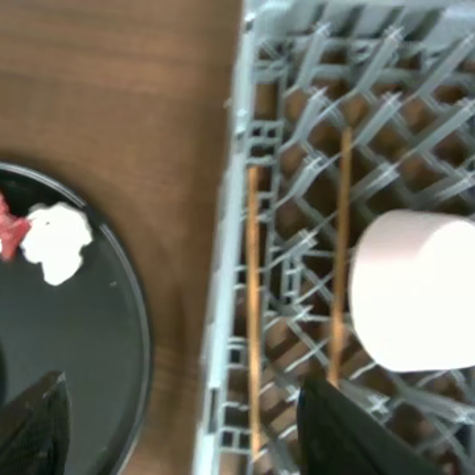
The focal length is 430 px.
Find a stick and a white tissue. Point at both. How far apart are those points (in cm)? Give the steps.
Stick: pixel (343, 203), depth ~ 37.6 cm
White tissue: pixel (58, 235), depth ~ 38.6 cm
Gap in the image plane ~ 25.5 cm
Depth gap = 38.6 - 37.6 = 1.0 cm
Distance = sqrt(gap in the image plane**2 + depth gap**2) = sqrt(25.5**2 + 1.0**2) = 25.5 cm
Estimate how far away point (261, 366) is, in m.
0.36
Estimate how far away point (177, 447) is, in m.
0.38
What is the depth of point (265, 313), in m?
0.37
